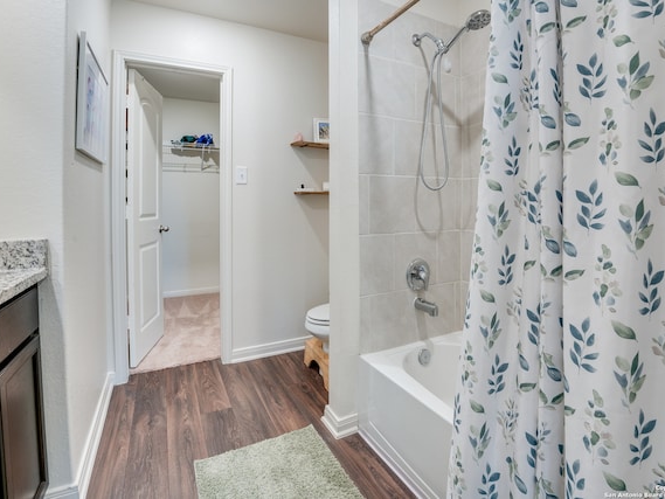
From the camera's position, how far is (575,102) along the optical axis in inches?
24.2

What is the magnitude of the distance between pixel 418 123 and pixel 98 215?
1745mm

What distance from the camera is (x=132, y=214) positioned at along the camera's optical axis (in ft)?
7.37

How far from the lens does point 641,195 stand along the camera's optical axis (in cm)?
54

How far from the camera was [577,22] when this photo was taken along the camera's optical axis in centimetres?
61

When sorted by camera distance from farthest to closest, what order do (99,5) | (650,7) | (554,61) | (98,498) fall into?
(99,5) > (98,498) > (554,61) > (650,7)

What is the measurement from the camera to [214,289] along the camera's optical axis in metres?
4.66

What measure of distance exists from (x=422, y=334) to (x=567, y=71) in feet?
4.67

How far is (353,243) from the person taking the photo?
64.7 inches

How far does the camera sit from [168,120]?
4154mm

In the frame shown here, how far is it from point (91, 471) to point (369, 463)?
45.2 inches

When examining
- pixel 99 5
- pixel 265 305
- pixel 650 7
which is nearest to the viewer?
pixel 650 7

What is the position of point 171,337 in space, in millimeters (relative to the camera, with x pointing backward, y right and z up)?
(-2945, -1379, -750)

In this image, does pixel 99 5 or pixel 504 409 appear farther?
pixel 99 5

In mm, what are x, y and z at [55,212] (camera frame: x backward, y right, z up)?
(-1163, -936, 126)

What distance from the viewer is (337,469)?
1443mm

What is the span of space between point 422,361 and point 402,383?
1.22 feet

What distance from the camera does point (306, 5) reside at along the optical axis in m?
2.24

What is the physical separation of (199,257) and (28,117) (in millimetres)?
3544

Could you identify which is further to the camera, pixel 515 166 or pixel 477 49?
pixel 477 49

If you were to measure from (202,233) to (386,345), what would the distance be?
3486mm

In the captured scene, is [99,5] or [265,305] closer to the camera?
[99,5]

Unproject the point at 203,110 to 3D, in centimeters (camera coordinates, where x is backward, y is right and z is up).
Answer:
(-432, -161, 174)
